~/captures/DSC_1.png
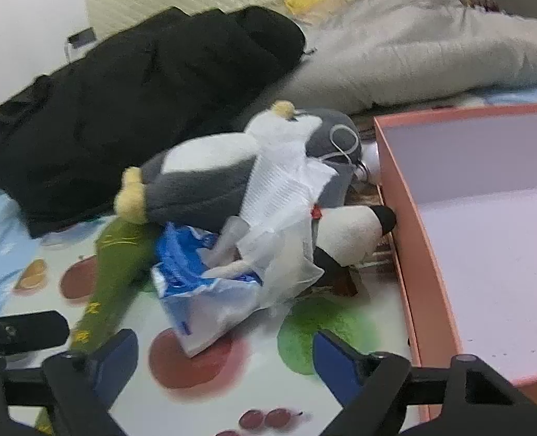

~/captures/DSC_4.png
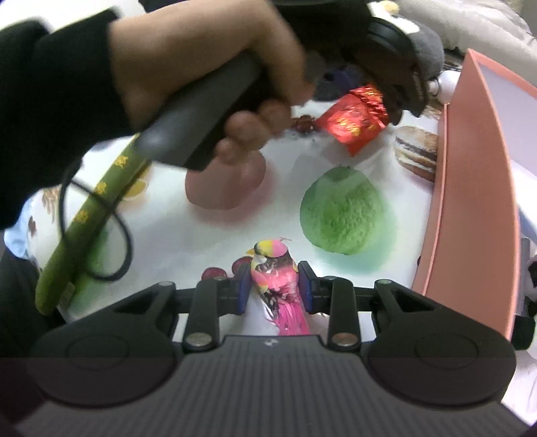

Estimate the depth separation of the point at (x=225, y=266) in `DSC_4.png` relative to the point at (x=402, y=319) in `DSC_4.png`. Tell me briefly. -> About 137 millimetres further away.
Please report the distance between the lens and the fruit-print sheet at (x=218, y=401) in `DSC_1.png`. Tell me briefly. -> Roughly 292 millimetres from the viewpoint.
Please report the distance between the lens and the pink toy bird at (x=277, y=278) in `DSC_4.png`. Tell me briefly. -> I'd say 135 millimetres.
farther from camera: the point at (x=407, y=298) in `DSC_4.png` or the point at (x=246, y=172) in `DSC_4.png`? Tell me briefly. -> The point at (x=246, y=172) in `DSC_4.png` is further away.
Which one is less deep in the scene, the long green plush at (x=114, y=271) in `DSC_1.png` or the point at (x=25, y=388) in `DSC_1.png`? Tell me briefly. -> The point at (x=25, y=388) in `DSC_1.png` is nearer the lens.
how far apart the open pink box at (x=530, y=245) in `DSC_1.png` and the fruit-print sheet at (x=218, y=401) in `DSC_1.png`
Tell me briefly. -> I get 360 millimetres.
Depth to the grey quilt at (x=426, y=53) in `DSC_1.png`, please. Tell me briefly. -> Estimated at 639 millimetres.
